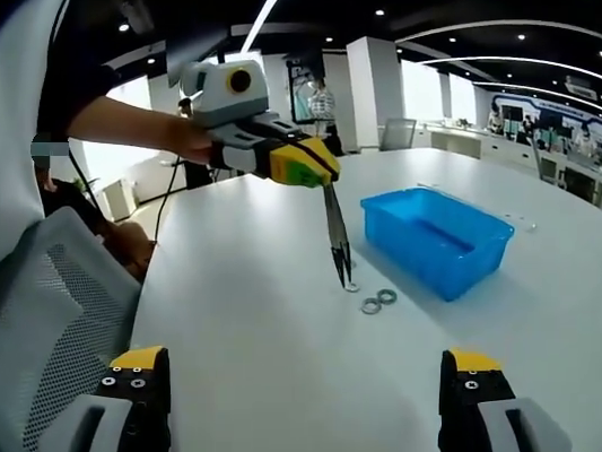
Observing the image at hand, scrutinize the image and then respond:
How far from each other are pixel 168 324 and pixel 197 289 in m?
0.059

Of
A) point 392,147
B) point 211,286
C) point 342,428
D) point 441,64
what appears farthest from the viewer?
point 441,64

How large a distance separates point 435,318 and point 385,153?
88.9cm

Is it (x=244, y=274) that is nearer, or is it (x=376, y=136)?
(x=244, y=274)

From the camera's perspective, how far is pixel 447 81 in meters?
4.209

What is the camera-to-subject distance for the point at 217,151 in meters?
0.215

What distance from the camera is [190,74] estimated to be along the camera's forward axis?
0.596 feet

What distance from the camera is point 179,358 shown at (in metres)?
0.162

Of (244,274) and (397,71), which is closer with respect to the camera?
(244,274)

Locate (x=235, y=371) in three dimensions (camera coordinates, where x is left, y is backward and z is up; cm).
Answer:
(5.1, -15.2, -10.9)

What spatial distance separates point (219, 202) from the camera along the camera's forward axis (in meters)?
0.555

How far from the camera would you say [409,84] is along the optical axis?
4050 millimetres

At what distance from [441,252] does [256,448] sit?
0.208m

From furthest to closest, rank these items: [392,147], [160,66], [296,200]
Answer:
1. [160,66]
2. [392,147]
3. [296,200]

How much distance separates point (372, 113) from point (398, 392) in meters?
4.373

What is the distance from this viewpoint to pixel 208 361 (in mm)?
161

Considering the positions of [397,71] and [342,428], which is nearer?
[342,428]

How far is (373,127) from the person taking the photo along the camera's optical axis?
384.7 cm

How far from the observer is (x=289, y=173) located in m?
0.177

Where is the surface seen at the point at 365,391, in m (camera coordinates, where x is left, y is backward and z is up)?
(-0.042, -0.126, -0.109)

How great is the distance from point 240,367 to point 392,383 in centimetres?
11.3

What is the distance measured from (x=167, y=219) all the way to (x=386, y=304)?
0.513m

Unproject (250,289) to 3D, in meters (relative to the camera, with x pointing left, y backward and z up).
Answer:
(0.055, -0.244, -0.067)
